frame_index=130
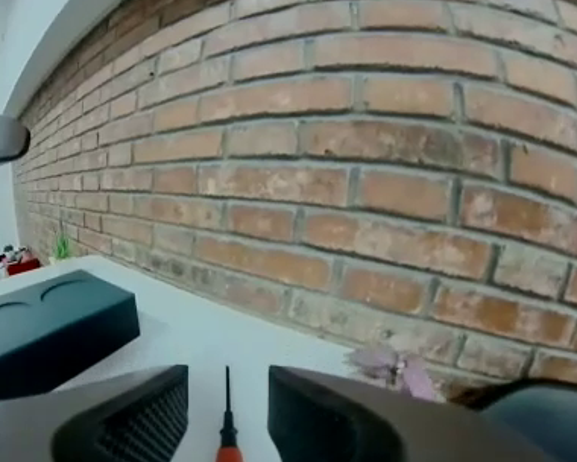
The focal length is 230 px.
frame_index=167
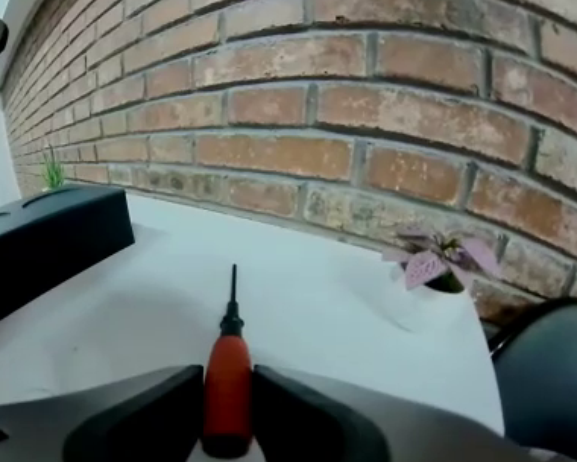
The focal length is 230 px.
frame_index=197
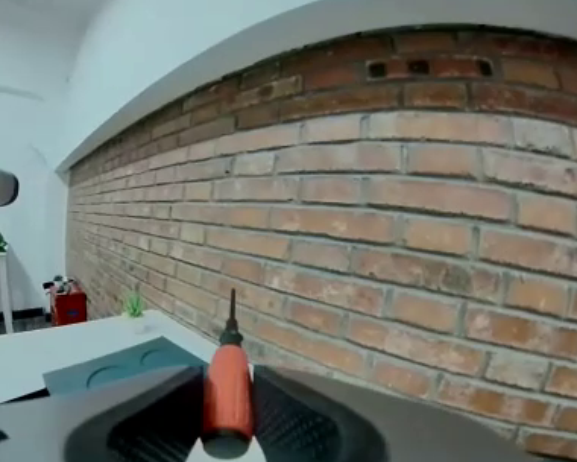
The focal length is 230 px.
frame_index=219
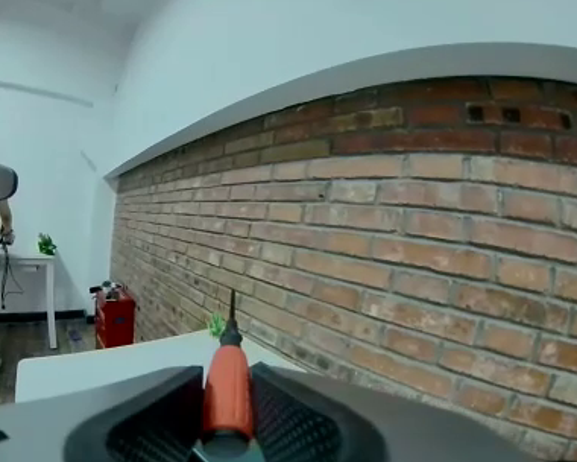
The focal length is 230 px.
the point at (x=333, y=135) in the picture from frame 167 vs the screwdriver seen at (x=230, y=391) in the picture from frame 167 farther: point at (x=333, y=135) in the picture from frame 167
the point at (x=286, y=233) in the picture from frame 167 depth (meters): 0.302
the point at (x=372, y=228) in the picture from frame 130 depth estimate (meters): 0.280
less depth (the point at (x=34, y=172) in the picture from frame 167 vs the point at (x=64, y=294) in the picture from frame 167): point at (x=64, y=294) in the picture from frame 167
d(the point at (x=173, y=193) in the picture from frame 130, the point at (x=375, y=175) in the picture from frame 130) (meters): 0.323
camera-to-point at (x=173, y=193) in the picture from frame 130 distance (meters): 0.375
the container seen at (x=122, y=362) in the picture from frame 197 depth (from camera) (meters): 0.260
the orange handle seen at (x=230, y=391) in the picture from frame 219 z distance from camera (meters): 0.091
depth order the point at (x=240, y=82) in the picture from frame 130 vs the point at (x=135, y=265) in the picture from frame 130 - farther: point at (x=135, y=265) in the picture from frame 130
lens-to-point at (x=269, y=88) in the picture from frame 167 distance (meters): 0.262
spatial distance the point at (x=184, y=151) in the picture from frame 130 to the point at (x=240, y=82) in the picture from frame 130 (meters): 0.145
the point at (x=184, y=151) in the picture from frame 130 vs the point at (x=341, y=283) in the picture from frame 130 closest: point at (x=341, y=283) in the picture from frame 130
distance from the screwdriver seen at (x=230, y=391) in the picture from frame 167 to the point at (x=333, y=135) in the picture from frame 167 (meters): 0.259
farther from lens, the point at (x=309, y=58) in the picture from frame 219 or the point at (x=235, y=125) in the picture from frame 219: point at (x=235, y=125) in the picture from frame 219
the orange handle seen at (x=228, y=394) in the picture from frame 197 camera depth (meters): 0.090
